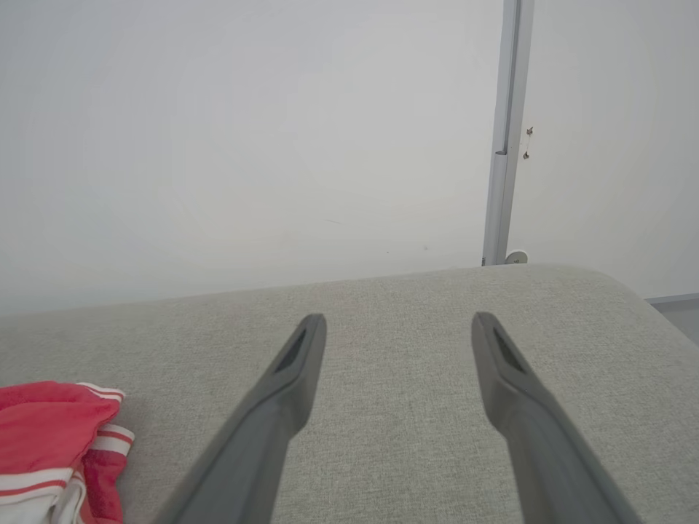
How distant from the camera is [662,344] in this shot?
31.1 cm

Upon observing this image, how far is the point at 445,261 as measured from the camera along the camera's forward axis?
0.639 m

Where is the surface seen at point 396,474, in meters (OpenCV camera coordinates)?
(0.031, 0.141, 0.237)

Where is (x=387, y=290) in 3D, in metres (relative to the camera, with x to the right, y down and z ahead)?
(0.046, 0.034, 0.431)

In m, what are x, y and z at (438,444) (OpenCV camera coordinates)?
(0.063, 0.129, 0.251)

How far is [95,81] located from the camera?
479 mm

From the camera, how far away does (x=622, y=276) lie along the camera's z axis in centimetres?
73.4

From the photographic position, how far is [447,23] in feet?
1.532

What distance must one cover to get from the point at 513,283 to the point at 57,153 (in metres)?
0.621

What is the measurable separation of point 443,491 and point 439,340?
13.9cm

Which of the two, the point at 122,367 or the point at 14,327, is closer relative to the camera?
the point at 122,367

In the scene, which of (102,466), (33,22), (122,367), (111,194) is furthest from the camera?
(111,194)

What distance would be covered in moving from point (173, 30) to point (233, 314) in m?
0.353

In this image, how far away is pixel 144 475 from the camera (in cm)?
25.8

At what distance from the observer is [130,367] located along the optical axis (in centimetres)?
35.4

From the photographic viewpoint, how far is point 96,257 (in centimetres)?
59.9

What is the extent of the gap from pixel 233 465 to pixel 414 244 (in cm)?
57.3

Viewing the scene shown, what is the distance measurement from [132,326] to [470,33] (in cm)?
55.7

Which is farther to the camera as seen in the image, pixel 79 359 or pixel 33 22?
pixel 33 22

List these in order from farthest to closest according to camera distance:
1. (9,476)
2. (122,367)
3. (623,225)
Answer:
(623,225) → (122,367) → (9,476)

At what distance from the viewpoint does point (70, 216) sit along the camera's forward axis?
1.853ft

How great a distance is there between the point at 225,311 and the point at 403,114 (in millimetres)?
360

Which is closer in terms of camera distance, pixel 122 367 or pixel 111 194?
pixel 122 367
